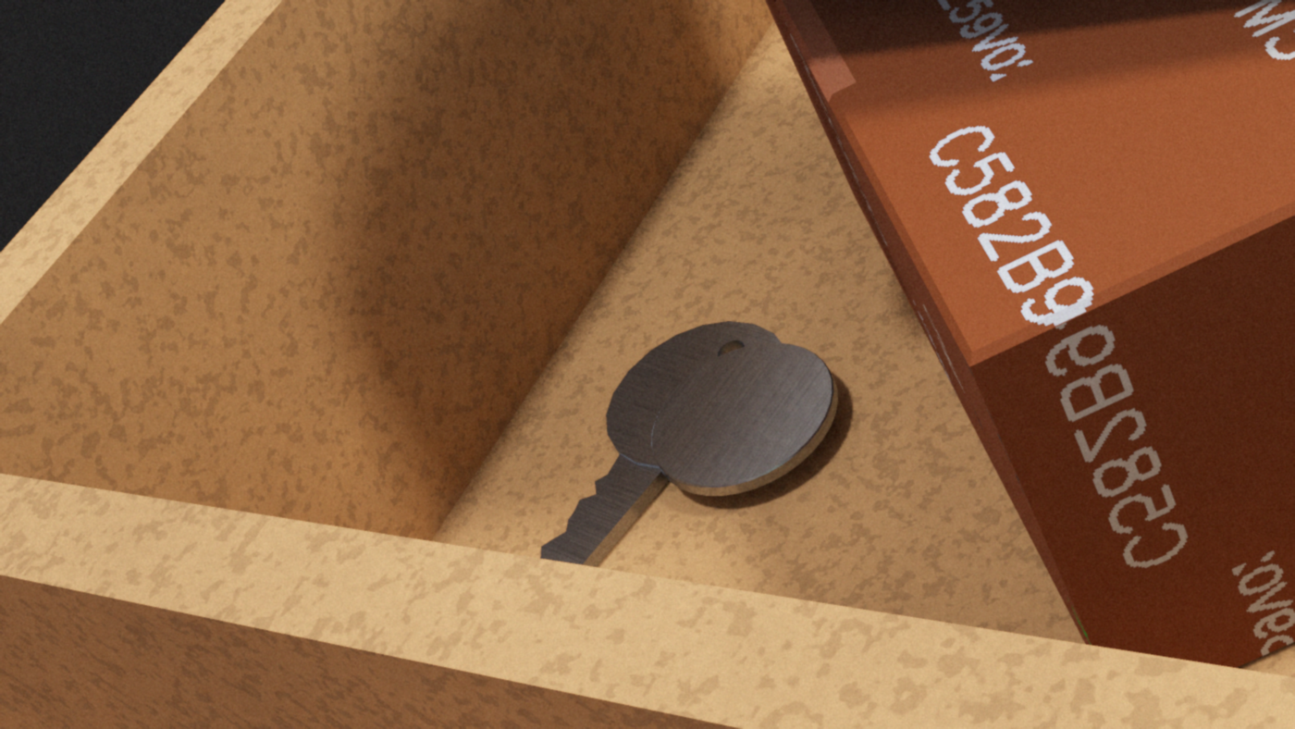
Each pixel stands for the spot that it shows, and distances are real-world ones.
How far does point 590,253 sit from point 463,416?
36 millimetres

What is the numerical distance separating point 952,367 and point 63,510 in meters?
0.097

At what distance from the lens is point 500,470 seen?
28.5cm

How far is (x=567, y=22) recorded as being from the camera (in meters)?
0.297

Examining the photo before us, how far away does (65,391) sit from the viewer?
0.751 ft

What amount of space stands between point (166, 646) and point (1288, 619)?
113mm

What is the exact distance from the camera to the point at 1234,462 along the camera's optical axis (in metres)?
0.192

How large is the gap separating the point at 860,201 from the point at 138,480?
0.338ft

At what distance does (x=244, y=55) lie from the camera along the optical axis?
0.247 m

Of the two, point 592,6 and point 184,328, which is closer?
point 184,328

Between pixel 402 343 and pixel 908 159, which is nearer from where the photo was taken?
pixel 908 159

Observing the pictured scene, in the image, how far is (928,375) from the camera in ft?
0.860

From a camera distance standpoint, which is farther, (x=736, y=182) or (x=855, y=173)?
(x=736, y=182)

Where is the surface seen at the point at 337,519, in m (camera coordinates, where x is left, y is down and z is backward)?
(0.041, 0.021, -0.265)

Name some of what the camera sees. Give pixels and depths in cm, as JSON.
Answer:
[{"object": "coin", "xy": [745, 419], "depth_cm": 26.3}]

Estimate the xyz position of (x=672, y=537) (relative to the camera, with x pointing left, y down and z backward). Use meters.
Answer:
(-0.003, 0.023, -0.260)

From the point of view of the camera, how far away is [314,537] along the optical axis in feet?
0.562

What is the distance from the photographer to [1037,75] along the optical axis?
0.204 metres
